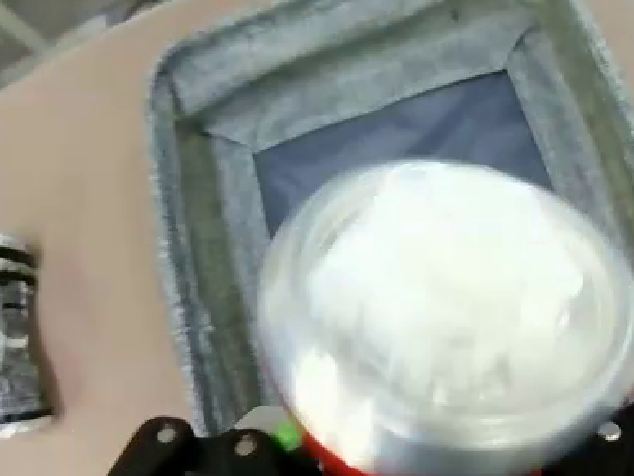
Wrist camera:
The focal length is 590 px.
Looking through the camera, the tan tabletop at pixel (64, 179) is about forty-one centimetres away.
The camera is separated from point (169, 206) by twenty-nine centimetres.
In this image, the depth of point (201, 141) is roughly thirty-four centimetres.
The depth at point (306, 375) is nine centimetres.
Measured from the camera, point (504, 149) is thirty-one centimetres away.
